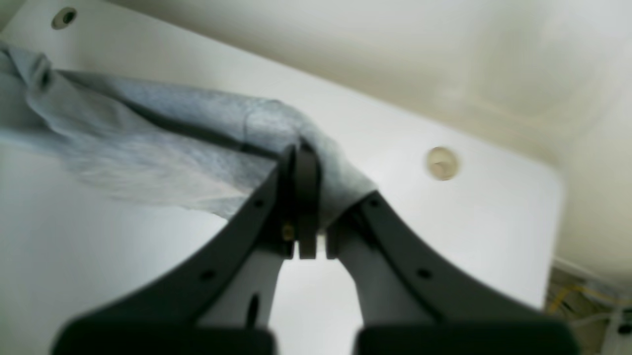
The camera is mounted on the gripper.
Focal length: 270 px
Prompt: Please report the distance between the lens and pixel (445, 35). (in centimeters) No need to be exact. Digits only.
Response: 41

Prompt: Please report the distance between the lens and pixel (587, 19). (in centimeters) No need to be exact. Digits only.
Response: 33

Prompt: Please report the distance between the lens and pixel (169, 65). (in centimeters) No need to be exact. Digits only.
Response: 56

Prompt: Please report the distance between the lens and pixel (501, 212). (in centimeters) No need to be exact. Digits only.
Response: 50

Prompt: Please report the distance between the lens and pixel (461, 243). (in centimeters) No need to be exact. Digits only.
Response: 47

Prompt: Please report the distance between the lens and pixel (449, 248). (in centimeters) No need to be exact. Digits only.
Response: 47

